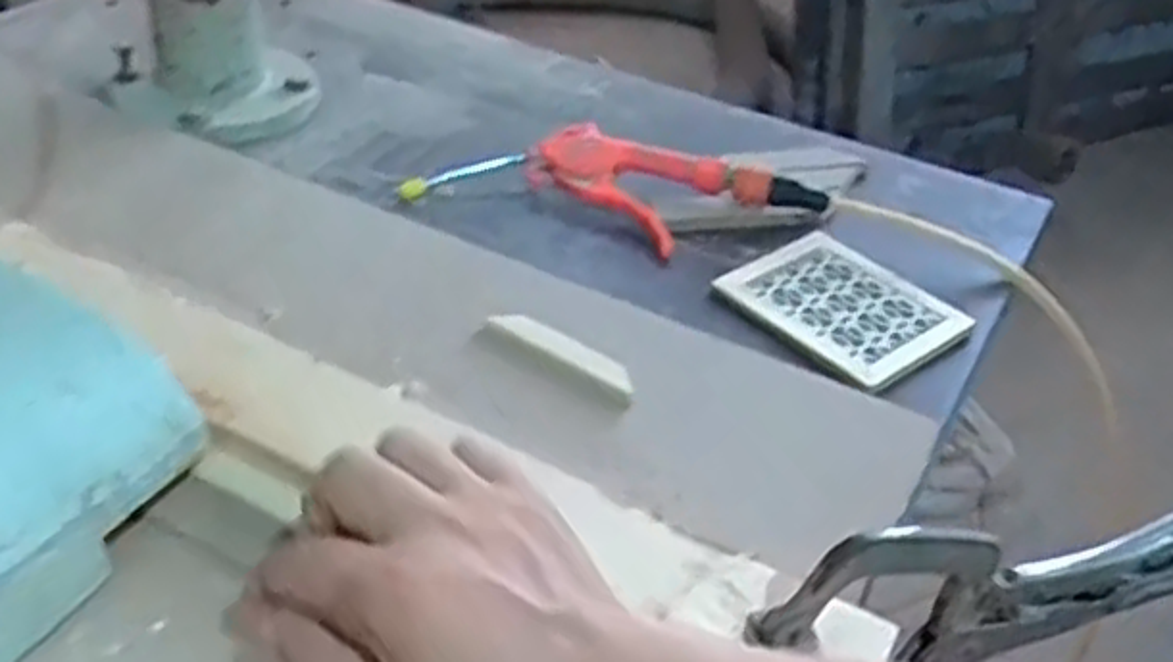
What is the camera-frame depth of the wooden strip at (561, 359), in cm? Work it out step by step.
Edge pixels: (490, 315), (633, 392)
Physical size across the line of sight ≈ 8.6 cm
Size in pixels = √((633 − 490)² + (392 − 315)²) = 162 px
Focal length ≈ 1200 px
Distance = focal length × physical size ÷ size in pixels = 1200 × 8.6 ÷ 162 = 63.7 cm
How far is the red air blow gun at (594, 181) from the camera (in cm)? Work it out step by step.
Edge pixels: (400, 186), (831, 208)
Physical size across the line of sight ≈ 28.1 cm
Size in pixels = √((831 − 400)² + (208 − 186)²) = 432 px
Distance = focal length × physical size ÷ size in pixels = 1200 × 28.1 ÷ 432 = 78.1 cm
